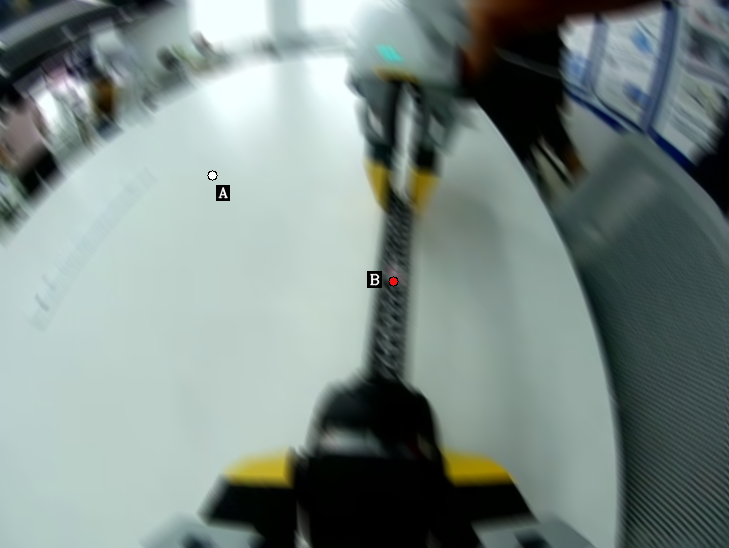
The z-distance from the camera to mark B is 0.219 metres.
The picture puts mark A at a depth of 0.360 metres.
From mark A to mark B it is 0.301 metres.
